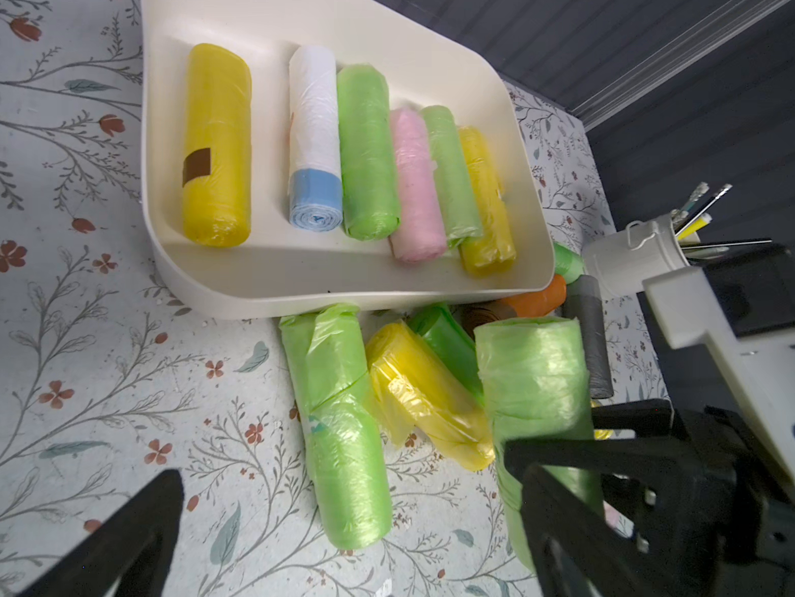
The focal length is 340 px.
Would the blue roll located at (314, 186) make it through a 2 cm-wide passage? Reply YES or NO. NO
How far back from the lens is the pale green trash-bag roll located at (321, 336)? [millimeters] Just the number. 236
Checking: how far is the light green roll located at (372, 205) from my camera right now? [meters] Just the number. 0.280
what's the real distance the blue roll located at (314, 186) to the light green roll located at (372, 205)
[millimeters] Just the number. 50
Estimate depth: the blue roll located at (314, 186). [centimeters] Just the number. 25.9
